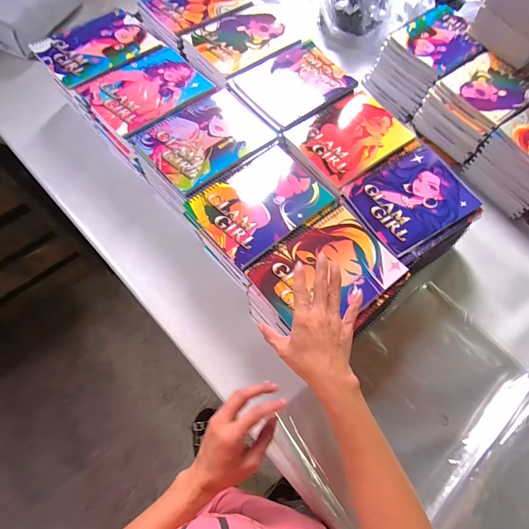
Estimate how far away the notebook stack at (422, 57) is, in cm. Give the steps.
Endpoints: (377, 100), (462, 17)
Actual span: about 27.9 cm
Apparent span = sqrt((462 - 377)^2 + (100 - 17)^2) = 119 px
Focal length: about 310 px
Depth = focal length * actual span / apparent span = 310 * 27.9 / 119 = 72.7 cm
